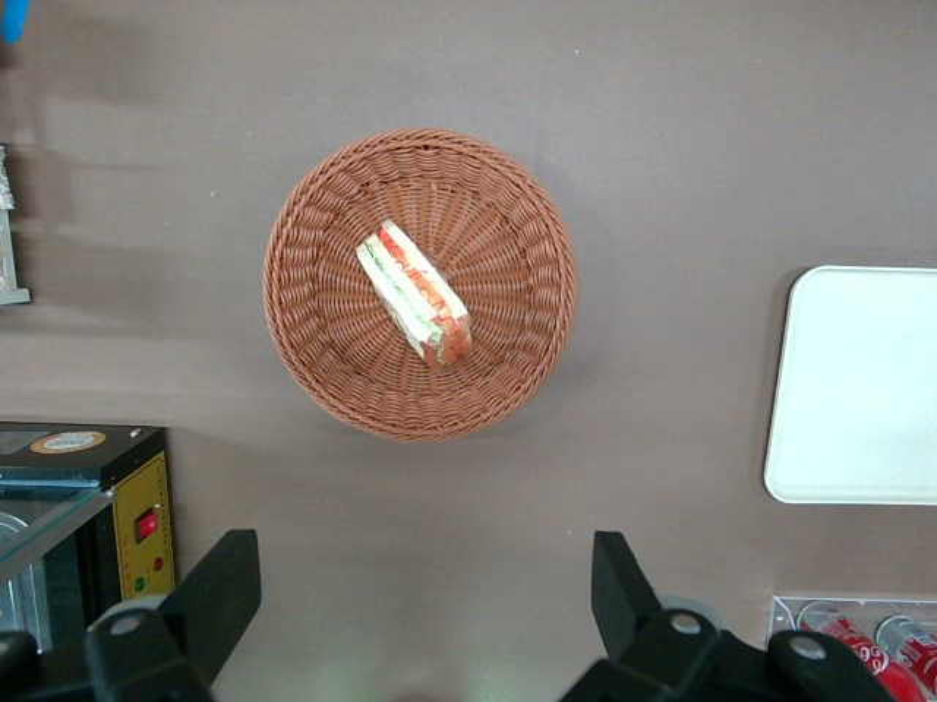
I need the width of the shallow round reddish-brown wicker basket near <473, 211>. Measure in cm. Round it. 29 cm.
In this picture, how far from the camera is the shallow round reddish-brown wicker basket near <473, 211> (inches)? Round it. 22 in.
